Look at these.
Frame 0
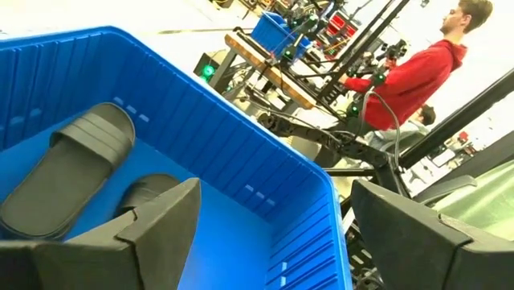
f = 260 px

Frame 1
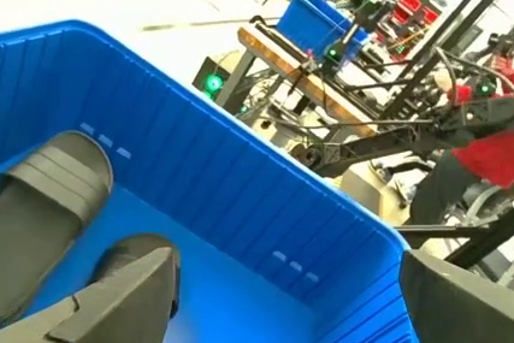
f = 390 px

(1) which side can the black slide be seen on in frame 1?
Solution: left
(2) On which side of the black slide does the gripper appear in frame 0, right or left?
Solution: right
